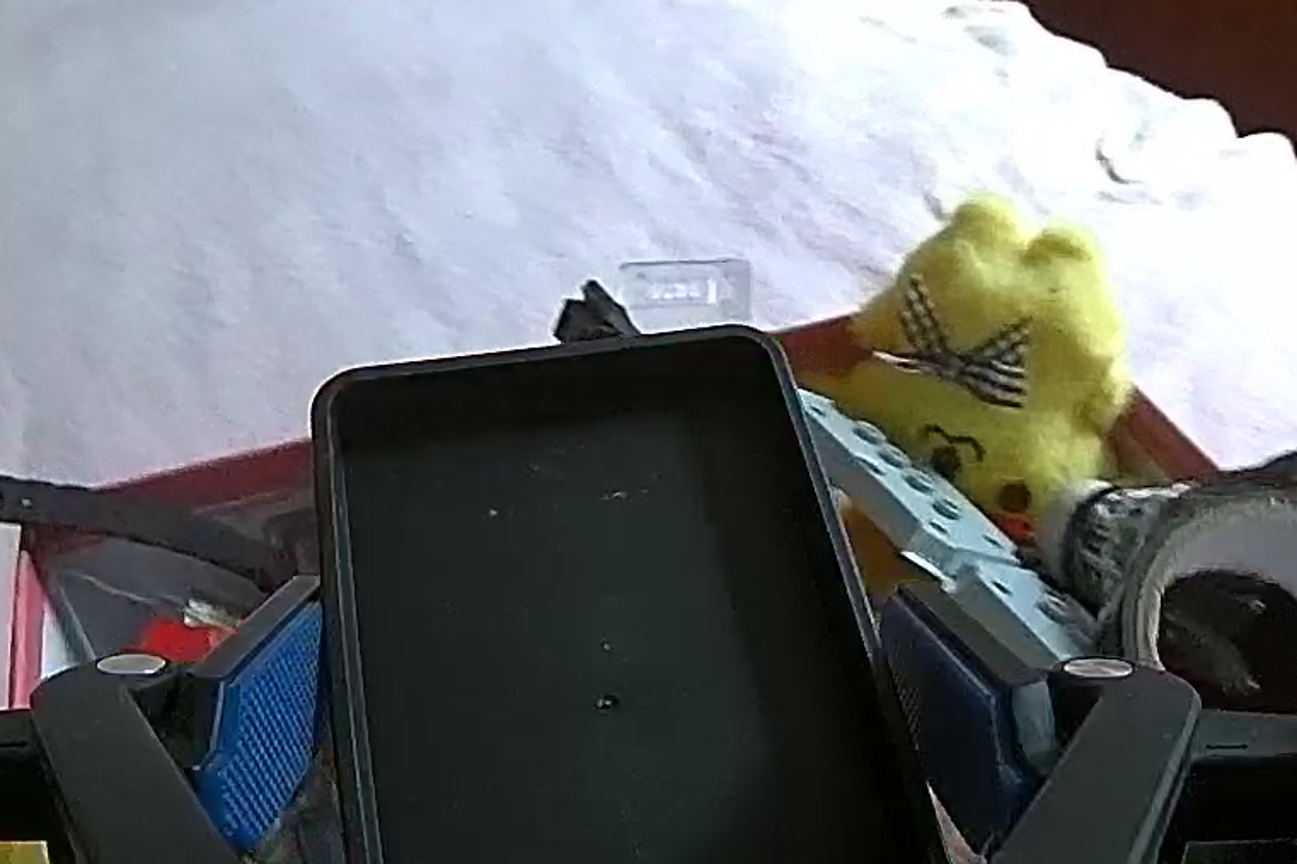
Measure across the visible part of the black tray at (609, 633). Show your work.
Real size ≈ 6.1 cm
Edges: (325, 687), (871, 632)
Apparent size = √((871 - 325)² + (687 - 632)²) = 549 px
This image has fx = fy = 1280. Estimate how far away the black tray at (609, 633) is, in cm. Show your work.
Depth = focal length × real size / apparent size = 1280 × 6.1 / 549 = 14.2 cm
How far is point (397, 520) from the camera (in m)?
0.153
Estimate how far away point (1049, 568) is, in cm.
27.7
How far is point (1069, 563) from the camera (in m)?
0.271
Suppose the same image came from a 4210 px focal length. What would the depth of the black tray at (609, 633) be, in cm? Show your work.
Depth = focal length × real size / apparent size = 4210 × 6.1 / 549 = 46.8 cm
